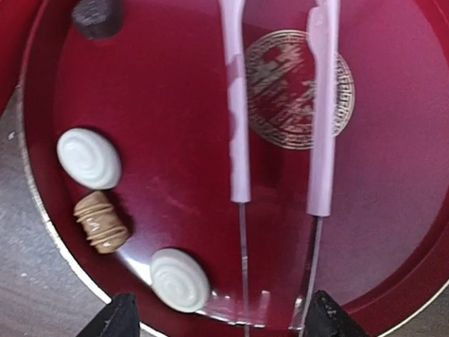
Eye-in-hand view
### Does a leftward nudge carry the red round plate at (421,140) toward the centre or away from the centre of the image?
Toward the centre

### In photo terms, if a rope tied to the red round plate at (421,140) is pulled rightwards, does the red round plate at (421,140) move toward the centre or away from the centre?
Away from the centre

